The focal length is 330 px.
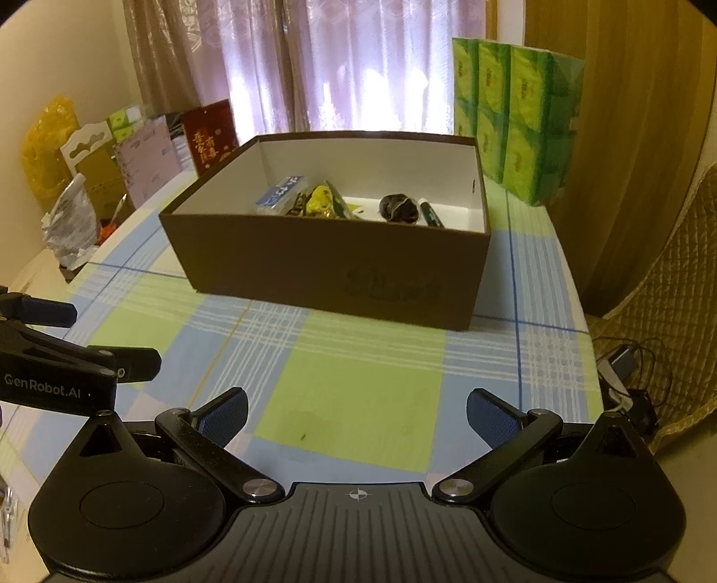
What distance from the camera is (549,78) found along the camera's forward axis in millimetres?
326

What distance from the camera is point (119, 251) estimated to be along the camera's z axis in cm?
49.1

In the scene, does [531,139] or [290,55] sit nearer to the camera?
[531,139]

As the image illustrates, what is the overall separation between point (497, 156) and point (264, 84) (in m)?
1.296

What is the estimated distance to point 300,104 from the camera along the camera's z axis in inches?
52.03

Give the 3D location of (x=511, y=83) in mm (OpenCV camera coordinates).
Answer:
(237, -353, 394)

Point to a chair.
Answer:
(672, 287)

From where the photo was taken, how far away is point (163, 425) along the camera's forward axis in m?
0.076

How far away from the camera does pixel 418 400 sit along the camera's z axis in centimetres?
28.0

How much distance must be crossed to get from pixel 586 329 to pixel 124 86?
92.82 inches

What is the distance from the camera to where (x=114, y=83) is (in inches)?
47.58

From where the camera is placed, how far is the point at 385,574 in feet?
0.121

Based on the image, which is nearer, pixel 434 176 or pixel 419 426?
pixel 419 426

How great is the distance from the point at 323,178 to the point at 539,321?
0.379 meters

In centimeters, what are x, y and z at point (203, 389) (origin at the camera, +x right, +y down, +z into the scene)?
(-15.3, 7.8, 29.8)

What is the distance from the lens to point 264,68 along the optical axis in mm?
1211

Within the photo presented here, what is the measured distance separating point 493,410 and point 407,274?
19.4 centimetres

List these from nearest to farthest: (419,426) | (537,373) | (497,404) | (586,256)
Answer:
(497,404) → (419,426) → (537,373) → (586,256)
